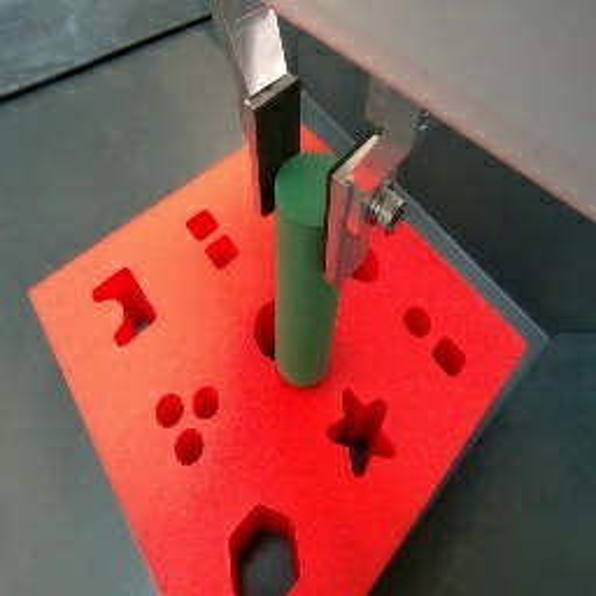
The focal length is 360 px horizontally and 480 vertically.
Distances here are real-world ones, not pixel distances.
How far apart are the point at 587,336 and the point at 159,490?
306mm

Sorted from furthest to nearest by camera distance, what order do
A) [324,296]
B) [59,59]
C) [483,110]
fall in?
[59,59] > [324,296] > [483,110]

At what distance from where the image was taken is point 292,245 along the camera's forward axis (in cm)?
14.4

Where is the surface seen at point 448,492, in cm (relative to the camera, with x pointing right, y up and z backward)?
(10.0, -9.3, -22.9)

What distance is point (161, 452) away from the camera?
192 millimetres

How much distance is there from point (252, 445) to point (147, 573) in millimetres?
89

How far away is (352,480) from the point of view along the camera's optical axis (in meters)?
0.191

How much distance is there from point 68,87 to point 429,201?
40.8 cm

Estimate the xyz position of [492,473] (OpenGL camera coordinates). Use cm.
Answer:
(12.4, -8.1, -22.2)

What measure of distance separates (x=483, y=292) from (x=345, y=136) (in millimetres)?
186

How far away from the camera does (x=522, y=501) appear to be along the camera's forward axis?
19.8cm

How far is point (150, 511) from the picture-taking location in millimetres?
179

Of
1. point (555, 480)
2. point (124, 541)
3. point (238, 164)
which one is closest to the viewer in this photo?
point (555, 480)

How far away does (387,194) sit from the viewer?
4.42 inches

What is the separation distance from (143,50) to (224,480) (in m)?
0.430

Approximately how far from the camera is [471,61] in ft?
0.200

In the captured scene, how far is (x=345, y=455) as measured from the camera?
0.645 ft

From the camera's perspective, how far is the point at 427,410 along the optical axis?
0.210 m

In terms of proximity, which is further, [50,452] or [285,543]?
[50,452]

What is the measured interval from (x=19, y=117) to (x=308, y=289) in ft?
1.319

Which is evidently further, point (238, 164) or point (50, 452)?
point (238, 164)

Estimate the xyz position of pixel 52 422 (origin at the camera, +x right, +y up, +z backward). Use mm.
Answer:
(-164, -64, -247)

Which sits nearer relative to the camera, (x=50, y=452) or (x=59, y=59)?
(x=50, y=452)
